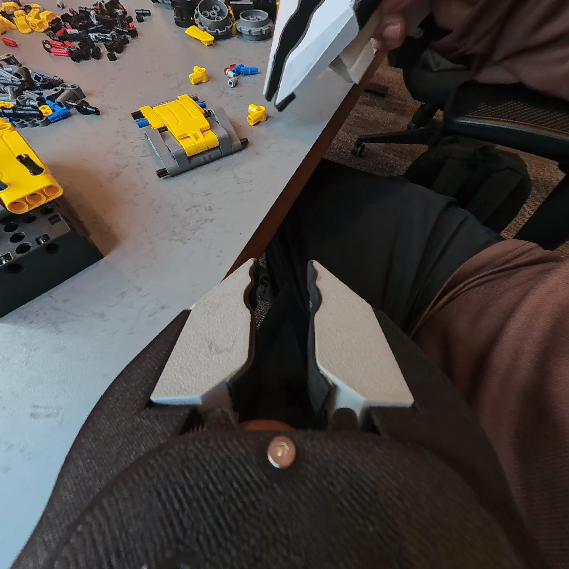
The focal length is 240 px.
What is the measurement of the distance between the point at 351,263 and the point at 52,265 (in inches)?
8.77

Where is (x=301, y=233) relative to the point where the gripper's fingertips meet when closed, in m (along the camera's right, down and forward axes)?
(0.019, -0.040, 0.101)

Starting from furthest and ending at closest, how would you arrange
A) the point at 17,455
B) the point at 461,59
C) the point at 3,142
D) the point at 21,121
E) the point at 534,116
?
1. the point at 461,59
2. the point at 534,116
3. the point at 21,121
4. the point at 3,142
5. the point at 17,455

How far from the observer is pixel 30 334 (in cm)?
11.6

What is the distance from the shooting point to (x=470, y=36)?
0.664 feet

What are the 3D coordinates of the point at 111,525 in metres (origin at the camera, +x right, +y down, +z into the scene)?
(-0.029, 0.041, 0.040)

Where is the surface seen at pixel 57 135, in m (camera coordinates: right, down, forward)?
(-0.173, -0.114, 0.182)

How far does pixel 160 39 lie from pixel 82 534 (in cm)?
38.5

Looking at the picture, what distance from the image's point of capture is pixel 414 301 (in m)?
0.226

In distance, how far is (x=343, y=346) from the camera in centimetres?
7.8

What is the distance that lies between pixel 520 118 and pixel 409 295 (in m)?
0.175

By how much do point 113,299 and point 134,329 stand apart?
0.073ft

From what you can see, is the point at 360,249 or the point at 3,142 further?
the point at 360,249

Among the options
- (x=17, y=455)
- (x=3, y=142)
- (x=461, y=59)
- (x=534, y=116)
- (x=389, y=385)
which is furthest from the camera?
(x=461, y=59)

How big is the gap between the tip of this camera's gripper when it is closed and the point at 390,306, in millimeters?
134

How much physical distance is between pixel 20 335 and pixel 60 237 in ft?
0.170

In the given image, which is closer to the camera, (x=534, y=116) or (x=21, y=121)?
(x=21, y=121)

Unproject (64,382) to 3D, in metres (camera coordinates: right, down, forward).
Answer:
(-0.099, 0.044, 0.107)

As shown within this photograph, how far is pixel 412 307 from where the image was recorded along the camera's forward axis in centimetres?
22.5

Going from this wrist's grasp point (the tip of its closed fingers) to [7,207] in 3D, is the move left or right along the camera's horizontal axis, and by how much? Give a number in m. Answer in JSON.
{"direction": "left", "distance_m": 0.129}

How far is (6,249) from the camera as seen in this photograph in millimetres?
109

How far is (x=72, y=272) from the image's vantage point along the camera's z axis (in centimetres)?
12.9

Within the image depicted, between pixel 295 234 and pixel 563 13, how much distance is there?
0.832ft

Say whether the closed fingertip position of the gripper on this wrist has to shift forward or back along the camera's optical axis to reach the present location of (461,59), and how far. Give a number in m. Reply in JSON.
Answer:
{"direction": "forward", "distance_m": 0.078}

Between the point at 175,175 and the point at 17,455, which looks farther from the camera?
the point at 175,175

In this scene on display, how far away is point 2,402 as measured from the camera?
103 millimetres

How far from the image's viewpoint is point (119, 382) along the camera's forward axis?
0.221 ft
